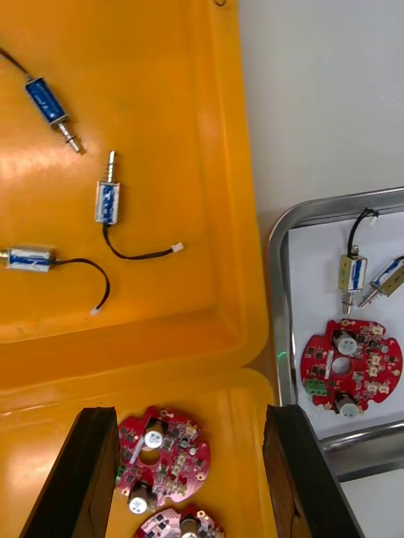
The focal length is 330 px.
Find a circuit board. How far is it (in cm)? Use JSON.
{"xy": [349, 365], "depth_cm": 30.5}
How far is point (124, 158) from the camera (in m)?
0.248
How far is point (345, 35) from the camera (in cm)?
25.4
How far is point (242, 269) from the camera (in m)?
0.209
